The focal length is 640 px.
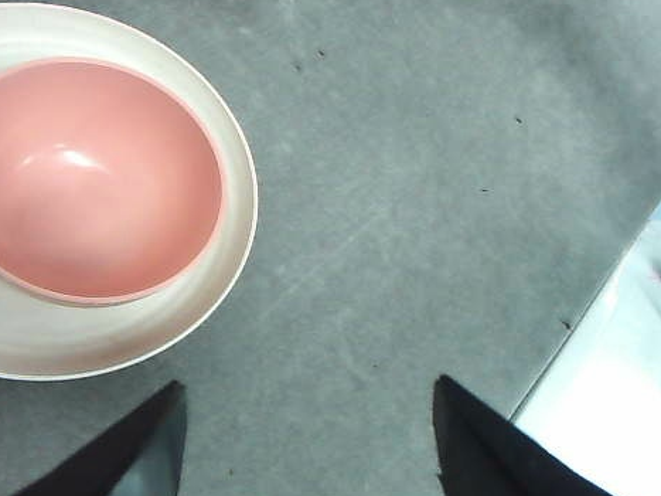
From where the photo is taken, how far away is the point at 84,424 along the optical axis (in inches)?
11.78

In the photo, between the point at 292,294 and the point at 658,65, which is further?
the point at 658,65

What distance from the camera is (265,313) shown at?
1.170 ft

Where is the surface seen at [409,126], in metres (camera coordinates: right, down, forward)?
(0.056, -0.085, 0.453)

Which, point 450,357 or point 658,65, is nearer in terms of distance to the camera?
point 450,357

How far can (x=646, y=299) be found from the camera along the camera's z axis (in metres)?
0.484

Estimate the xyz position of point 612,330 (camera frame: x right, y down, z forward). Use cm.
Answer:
(19.7, 5.8, 45.9)

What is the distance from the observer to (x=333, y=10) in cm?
46.3

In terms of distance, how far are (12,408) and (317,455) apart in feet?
0.494

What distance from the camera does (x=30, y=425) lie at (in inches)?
11.37

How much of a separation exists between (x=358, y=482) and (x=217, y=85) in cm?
24.6

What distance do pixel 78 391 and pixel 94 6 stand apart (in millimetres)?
228

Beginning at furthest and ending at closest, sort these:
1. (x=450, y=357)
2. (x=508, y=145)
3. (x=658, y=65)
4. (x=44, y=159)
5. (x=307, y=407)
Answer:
(x=658, y=65) > (x=508, y=145) > (x=450, y=357) > (x=307, y=407) > (x=44, y=159)

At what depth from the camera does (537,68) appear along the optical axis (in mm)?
538

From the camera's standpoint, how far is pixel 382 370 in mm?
373

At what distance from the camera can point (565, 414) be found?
414 millimetres

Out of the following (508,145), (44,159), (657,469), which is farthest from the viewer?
(508,145)

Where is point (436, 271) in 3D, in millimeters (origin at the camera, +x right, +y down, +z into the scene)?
(68, 15, 416)

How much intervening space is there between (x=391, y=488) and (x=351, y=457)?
2.8cm

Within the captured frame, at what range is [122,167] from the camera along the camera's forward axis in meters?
0.337

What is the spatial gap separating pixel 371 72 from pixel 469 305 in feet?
0.579

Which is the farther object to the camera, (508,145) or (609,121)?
(609,121)

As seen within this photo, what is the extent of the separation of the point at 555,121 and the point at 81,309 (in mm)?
398
